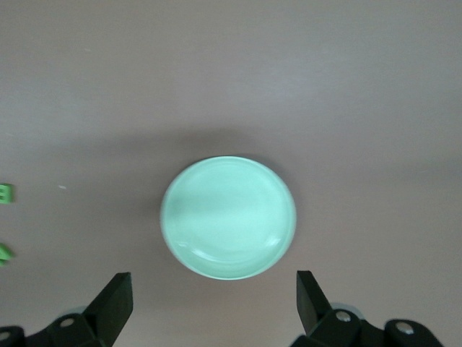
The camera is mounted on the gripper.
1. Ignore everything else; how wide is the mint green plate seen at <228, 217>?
203mm
